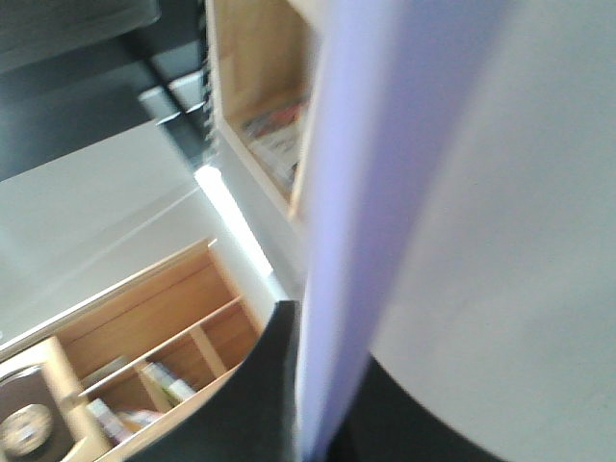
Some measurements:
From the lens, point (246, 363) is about 0.09 m away.
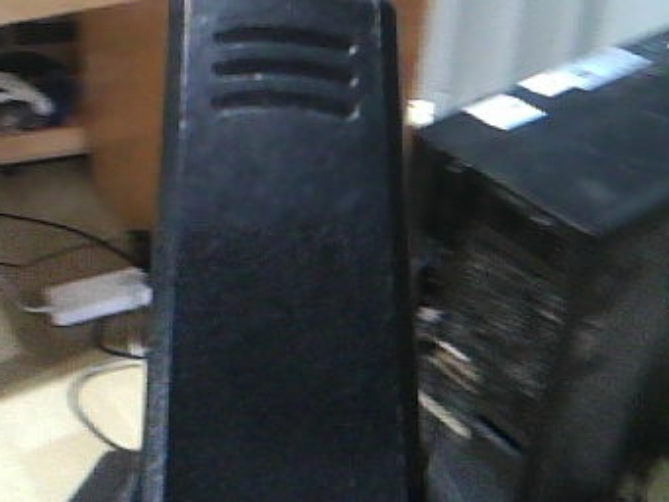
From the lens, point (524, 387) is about 1.08 m away.
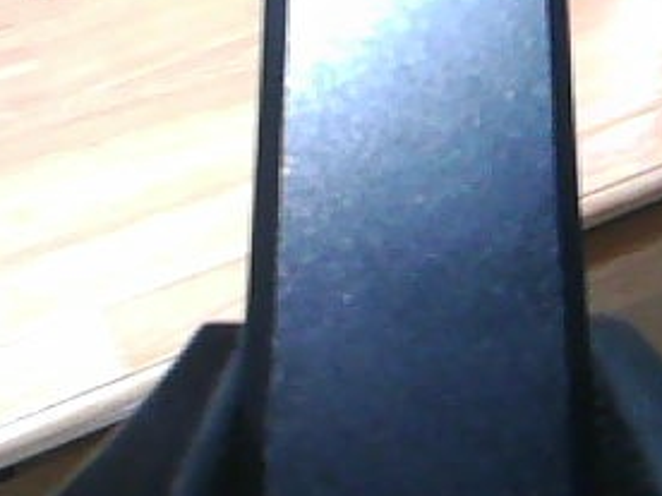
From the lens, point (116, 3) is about 0.68 m away.
